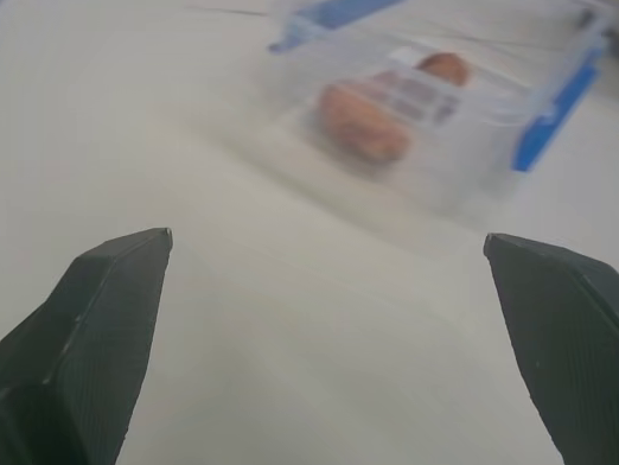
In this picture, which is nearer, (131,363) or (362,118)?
(131,363)

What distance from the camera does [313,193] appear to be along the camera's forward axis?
22.4 centimetres

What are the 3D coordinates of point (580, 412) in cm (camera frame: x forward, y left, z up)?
(7.1, -4.0, -2.7)

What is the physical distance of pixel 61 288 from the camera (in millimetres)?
67

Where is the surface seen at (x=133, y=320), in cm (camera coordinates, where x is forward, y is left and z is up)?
(7.9, 3.0, -1.5)

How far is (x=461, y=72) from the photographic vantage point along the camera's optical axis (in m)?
0.270

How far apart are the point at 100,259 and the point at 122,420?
0.026 meters

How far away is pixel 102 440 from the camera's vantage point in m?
0.066

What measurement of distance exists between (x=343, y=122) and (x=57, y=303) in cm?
20.3

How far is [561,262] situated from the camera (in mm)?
77

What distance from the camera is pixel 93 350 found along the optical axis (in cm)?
6.4

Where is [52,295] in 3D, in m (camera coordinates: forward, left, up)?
(0.066, 0.037, -0.009)

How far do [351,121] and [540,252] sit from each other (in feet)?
0.570

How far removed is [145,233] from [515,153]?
0.638 feet

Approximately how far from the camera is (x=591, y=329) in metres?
0.069

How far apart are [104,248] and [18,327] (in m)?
0.021

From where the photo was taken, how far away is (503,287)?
97 mm

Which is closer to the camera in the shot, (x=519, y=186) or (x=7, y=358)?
(x=7, y=358)

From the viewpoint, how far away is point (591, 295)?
6.9cm

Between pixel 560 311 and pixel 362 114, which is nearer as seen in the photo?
pixel 560 311

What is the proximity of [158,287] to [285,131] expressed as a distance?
6.84 inches
